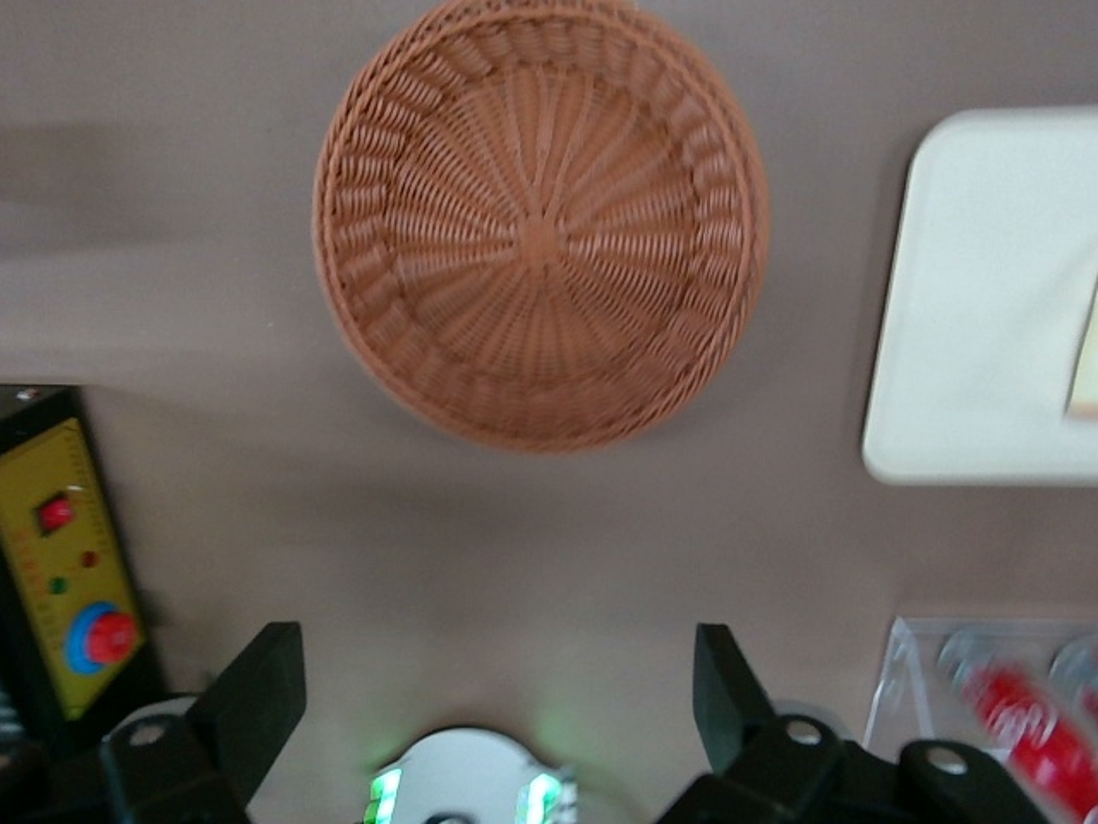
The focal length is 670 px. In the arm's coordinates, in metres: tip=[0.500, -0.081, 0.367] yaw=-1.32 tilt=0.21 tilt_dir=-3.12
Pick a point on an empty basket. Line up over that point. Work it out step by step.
Empty basket: at (539, 225)
Where the gripper would land: (557, 317)
Error right in the picture ≈ -0.012 m
Error up in the picture ≈ 0.066 m
Picture right, in the arm's axes = (cos(yaw), sin(yaw)) = (cos(-1.32), sin(-1.32)) = (0.248, -0.969)
Picture up, in the arm's axes = (-sin(yaw), cos(yaw)) = (0.969, 0.248)
Move = error right × picture right + error up × picture up = -0.012 × (0.248, -0.969) + 0.066 × (0.969, 0.248) = (0.061, 0.028) m
New position = tip + move = (0.500, -0.081) + (0.061, 0.028) = (0.561, -0.053) m
Distance to move = √(0.061² + 0.028²) = 0.067 m
Lined up before moving (within 0.02 m)? 0.067 ≥ 0.02, so no
